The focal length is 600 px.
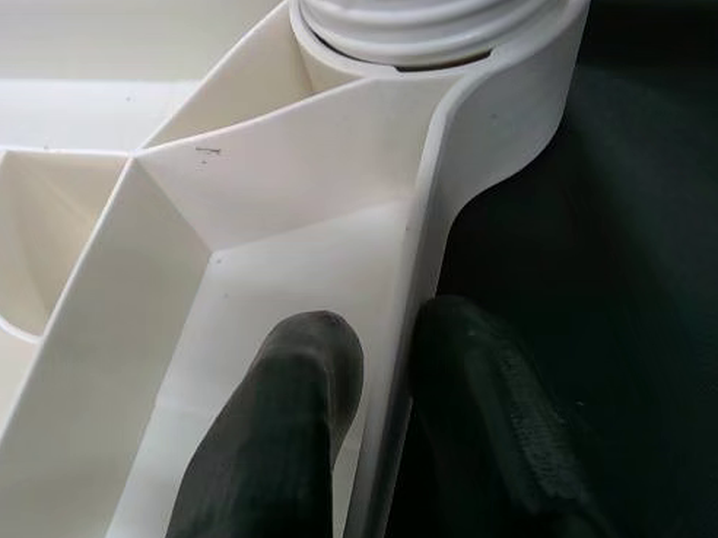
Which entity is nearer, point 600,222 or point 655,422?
point 655,422

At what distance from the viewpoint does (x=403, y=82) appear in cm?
12.2

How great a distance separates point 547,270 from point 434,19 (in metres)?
0.068

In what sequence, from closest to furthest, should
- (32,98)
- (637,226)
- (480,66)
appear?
(480,66)
(637,226)
(32,98)

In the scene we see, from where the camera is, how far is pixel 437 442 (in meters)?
0.082

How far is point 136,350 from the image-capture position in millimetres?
136

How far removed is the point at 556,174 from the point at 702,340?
2.18 inches

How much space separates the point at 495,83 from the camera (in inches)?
4.76

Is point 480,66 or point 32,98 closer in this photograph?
point 480,66

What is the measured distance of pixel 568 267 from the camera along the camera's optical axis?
5.75 inches

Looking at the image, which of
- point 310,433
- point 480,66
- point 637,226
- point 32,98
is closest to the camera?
point 310,433

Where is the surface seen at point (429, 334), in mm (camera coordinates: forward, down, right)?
(86, 10, 10)

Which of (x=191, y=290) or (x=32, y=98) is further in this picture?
(x=32, y=98)

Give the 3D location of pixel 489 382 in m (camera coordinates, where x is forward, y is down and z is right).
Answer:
(0.070, 0.014, 0.015)

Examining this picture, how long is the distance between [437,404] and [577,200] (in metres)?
0.095

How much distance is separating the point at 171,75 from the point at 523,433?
17.9 cm

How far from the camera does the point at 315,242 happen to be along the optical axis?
0.154 m

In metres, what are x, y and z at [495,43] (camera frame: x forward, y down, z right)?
(0.114, -0.043, 0.026)

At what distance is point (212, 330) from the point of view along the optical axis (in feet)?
0.483

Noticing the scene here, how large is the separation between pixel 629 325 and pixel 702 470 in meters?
0.033

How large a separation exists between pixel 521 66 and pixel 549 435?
3.23 inches

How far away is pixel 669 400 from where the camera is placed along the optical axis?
12.5 centimetres

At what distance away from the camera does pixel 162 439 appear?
136 mm
